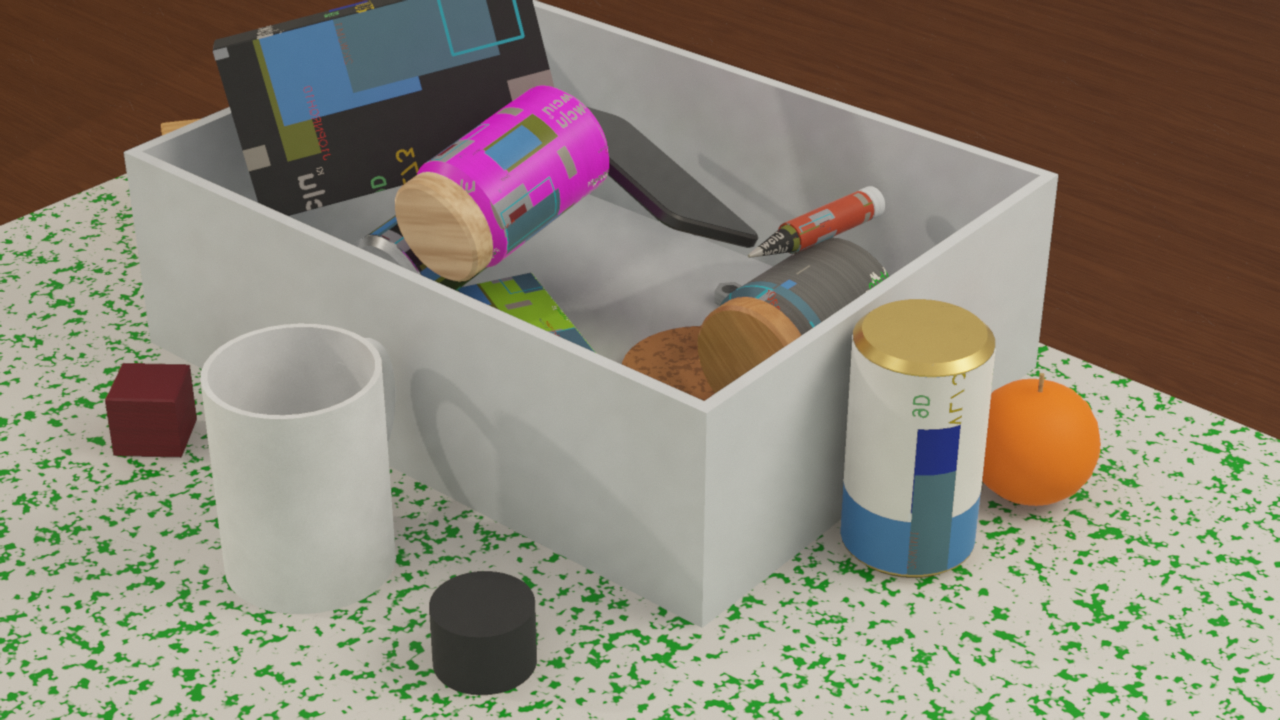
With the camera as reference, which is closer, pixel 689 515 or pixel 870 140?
pixel 689 515

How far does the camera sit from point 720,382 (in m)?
1.13

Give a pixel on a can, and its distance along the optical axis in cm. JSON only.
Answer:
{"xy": [916, 436], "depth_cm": 98.3}

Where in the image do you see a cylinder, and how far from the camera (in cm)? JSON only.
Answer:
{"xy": [483, 632], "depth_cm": 94.2}

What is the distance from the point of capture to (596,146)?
1.12 meters

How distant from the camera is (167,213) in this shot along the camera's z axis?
114.9 cm

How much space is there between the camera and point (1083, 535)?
1.06m

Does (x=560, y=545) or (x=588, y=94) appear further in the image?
(x=588, y=94)

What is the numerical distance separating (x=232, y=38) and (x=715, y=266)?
31.9 cm

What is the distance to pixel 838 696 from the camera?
95.7 cm

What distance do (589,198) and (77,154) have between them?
1611 mm

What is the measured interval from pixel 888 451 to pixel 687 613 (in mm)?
121

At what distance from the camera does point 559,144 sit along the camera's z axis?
3.626ft

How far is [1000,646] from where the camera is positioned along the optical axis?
987mm

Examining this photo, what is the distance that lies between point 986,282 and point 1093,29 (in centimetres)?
215.1

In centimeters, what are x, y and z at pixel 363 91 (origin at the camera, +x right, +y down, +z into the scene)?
(-14.8, -14.4, 114.7)

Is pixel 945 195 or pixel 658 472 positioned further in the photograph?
pixel 945 195

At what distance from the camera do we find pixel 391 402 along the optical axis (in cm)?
106.5

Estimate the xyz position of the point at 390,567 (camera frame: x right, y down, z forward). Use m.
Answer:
(-0.120, 0.100, 1.031)
